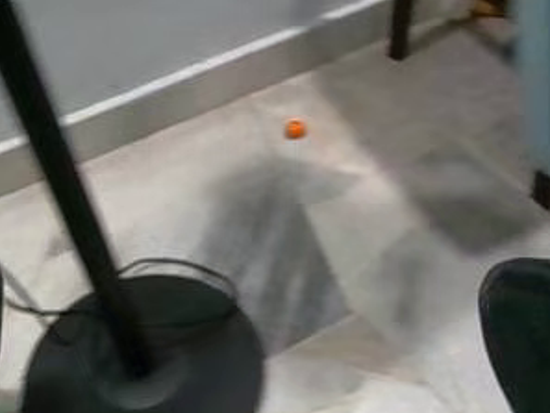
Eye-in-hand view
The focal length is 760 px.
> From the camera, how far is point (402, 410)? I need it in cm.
That's 90.4 cm.
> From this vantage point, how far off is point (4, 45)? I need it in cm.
Around 57.8 cm.
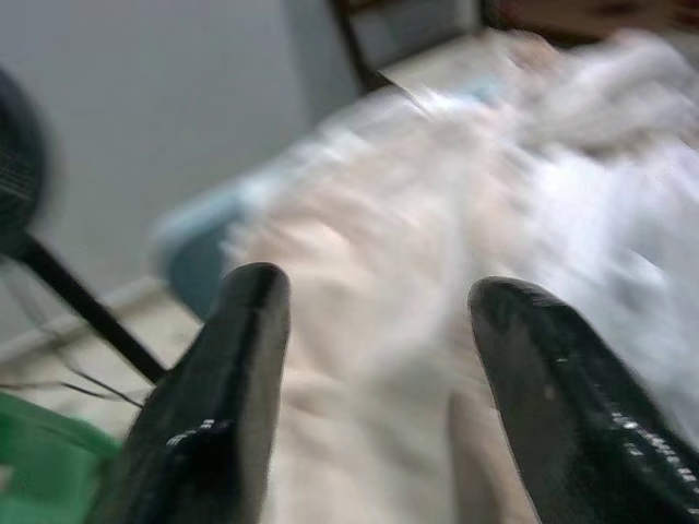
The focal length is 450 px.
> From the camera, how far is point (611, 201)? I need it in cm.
That's 15.9 cm.
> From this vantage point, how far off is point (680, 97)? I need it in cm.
Around 19.3 cm.
